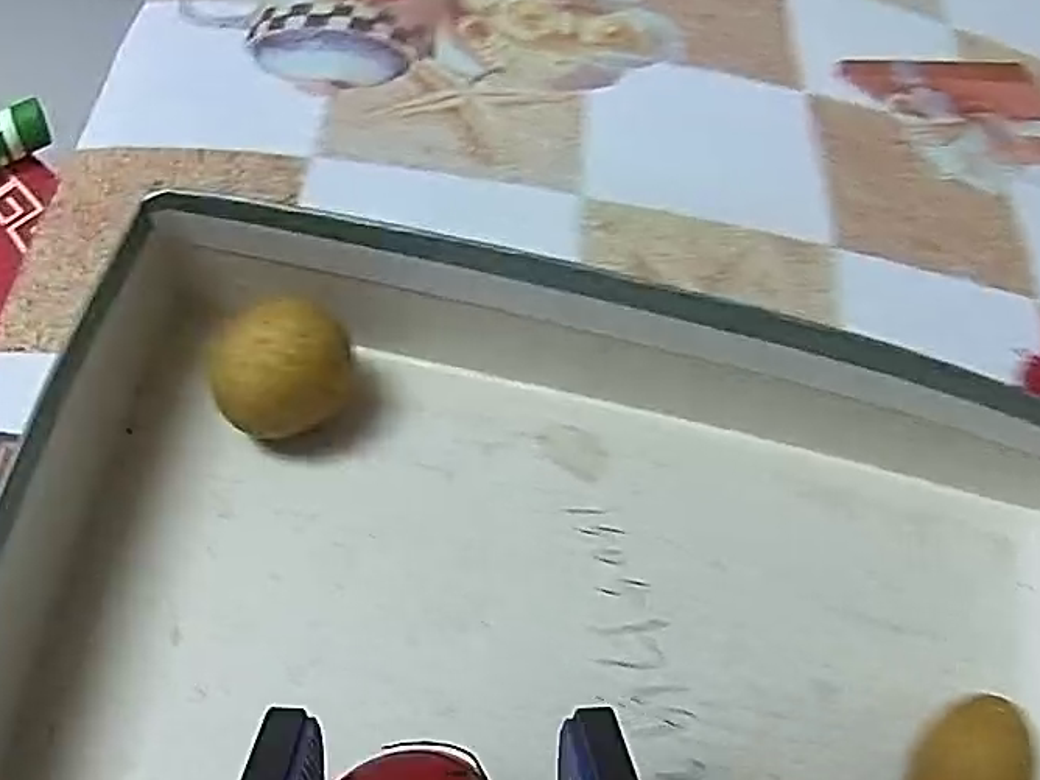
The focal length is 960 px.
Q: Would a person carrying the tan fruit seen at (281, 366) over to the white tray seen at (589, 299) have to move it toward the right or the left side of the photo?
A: right
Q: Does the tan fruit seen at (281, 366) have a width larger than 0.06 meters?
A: no
